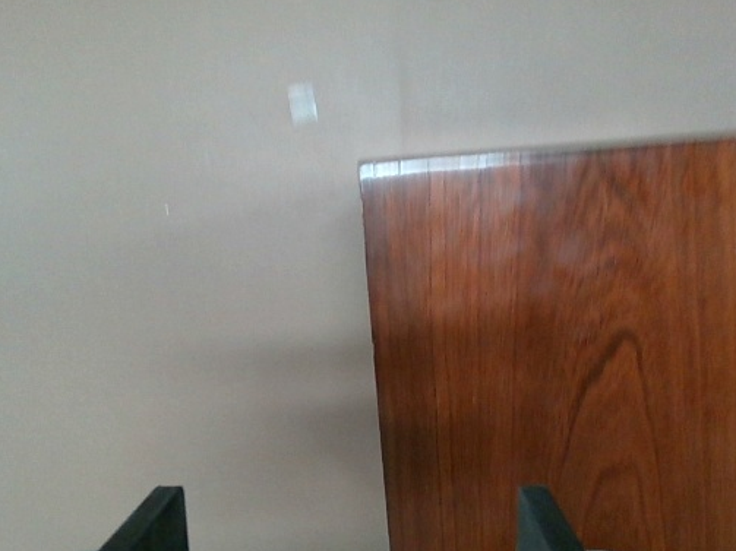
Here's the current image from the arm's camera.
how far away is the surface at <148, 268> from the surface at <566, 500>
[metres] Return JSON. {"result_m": 0.431}
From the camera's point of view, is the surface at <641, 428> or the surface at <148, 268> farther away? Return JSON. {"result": "surface at <148, 268>"}
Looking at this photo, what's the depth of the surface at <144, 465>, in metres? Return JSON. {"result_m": 0.587}
